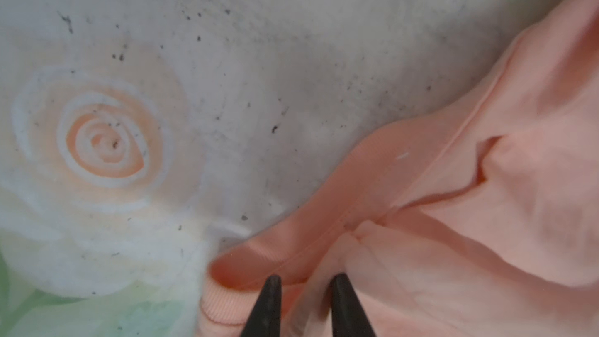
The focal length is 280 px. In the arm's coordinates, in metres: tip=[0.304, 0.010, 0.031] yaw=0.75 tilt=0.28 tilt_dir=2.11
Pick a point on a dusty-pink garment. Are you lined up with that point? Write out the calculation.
Dusty-pink garment: pixel (515, 220)
Where the gripper would land: (305, 295)
Offset right in the picture ≈ 0.080 m
Offset up in the picture ≈ 0.018 m
Picture right, in the arm's axes = (cos(yaw), sin(yaw)) = (cos(0.75), sin(0.75)) = (0.732, 0.682)
Picture up, in the arm's axes = (-sin(yaw), cos(yaw)) = (-0.682, 0.732)
Move = offset right × picture right + offset up × picture up = 0.080 × (0.732, 0.682) + 0.018 × (-0.682, 0.732) = (0.046, 0.068) m
Goal = tip + move = (0.304, 0.010) + (0.046, 0.068) = (0.350, 0.078) m
Length of the move = √(0.046² + 0.068²) = 0.082 m
Lined up (within 0.02 m)? 0.082 ≥ 0.02, so no
